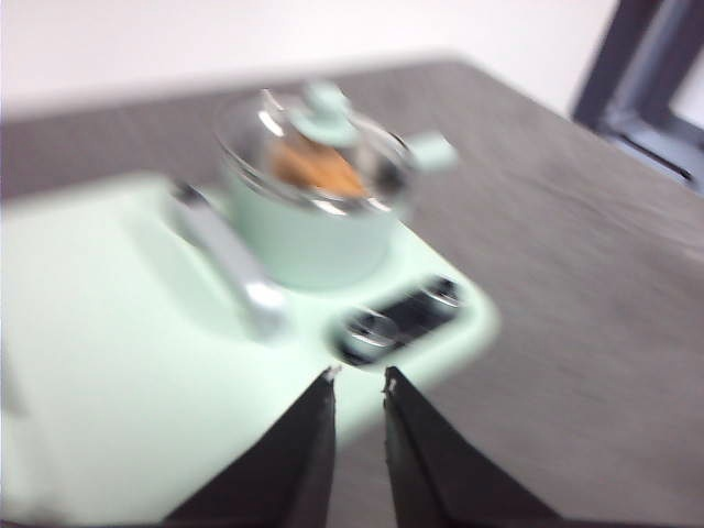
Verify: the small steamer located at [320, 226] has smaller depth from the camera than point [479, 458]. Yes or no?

no

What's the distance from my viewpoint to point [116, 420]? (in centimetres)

27.4cm

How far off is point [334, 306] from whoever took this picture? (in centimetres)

40.0cm

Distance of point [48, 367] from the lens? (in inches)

11.4in

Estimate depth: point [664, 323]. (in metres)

0.544m

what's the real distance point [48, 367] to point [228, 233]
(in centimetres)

13.0cm

